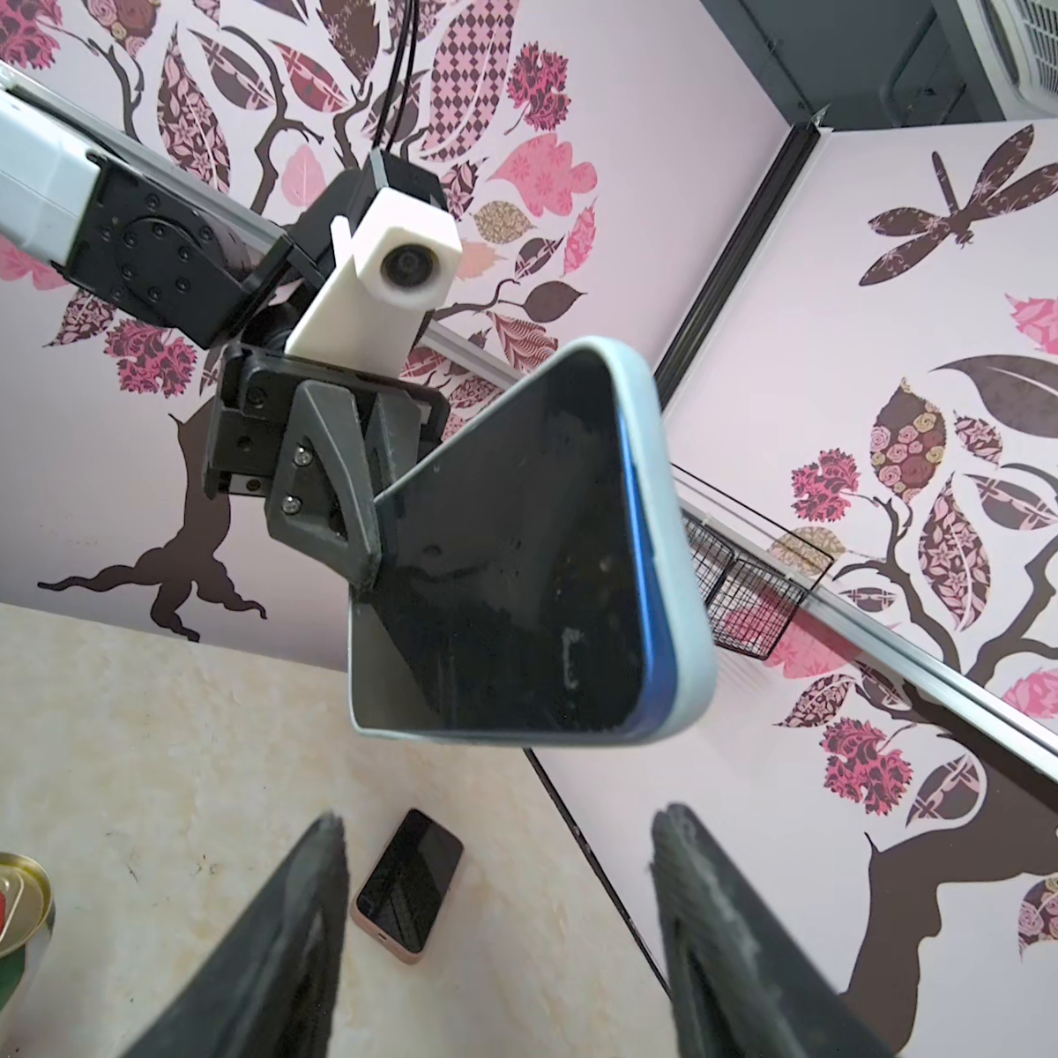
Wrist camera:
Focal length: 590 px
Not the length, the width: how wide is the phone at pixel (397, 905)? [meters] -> 0.070 meters
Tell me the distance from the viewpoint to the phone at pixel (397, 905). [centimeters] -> 53.4 centimeters
